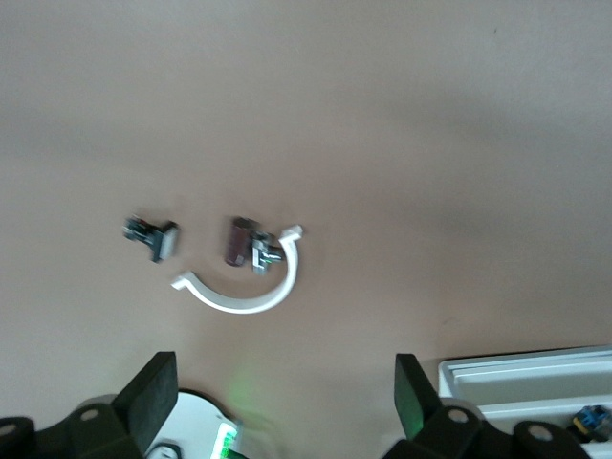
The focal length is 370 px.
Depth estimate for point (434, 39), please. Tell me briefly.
Seen from the camera, point (434, 39) lies at a depth of 38.4 centimetres.
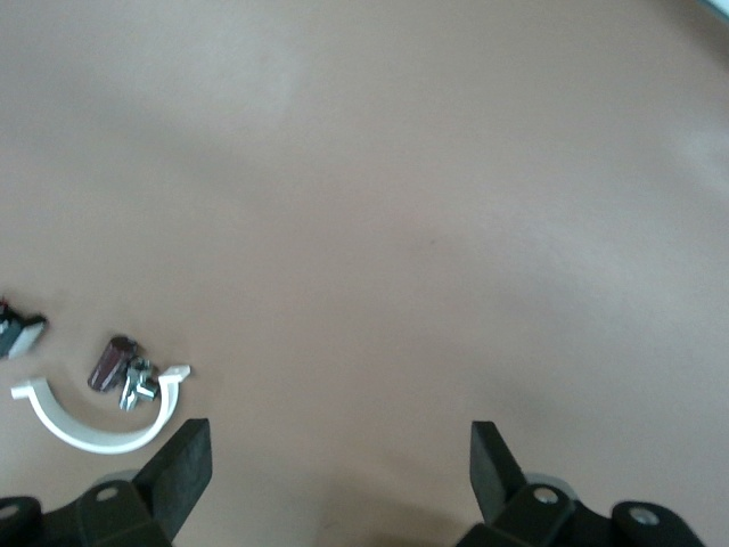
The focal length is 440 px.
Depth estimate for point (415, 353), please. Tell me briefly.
Seen from the camera, point (415, 353) lies at a depth of 49.3 centimetres.
